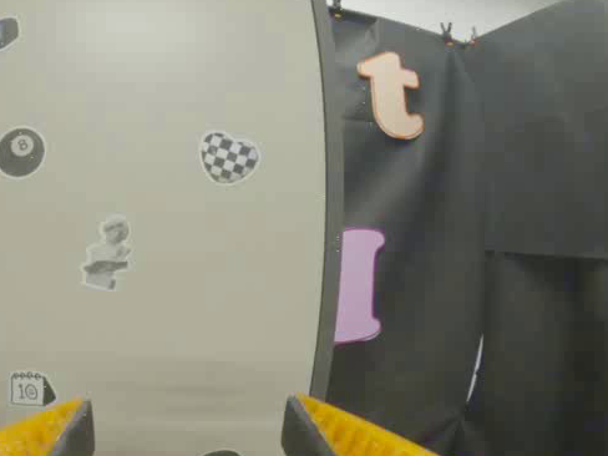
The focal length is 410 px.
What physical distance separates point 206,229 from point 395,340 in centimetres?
95.7

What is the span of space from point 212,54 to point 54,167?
170 millimetres

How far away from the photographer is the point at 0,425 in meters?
0.243

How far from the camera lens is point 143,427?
0.947 feet

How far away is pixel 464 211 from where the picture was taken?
1189 millimetres

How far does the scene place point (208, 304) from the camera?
0.307 meters

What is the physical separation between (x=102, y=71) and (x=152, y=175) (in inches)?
4.36

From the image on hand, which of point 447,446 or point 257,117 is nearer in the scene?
point 257,117

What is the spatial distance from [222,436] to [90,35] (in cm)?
41.9

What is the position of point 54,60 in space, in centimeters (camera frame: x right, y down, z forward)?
(-19.1, -16.7, 26.6)

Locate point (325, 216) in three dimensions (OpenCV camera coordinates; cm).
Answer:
(1.9, -1.1, 33.9)

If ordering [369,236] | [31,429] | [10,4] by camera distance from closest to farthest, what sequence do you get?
[31,429]
[10,4]
[369,236]

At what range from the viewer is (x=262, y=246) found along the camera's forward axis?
1.054 feet

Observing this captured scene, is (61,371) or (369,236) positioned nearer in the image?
(61,371)

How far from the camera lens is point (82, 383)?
0.272 m

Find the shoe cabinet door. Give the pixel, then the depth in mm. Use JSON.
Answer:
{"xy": [128, 292], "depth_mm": 286}

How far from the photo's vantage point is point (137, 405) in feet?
0.942

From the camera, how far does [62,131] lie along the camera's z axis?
0.882 ft
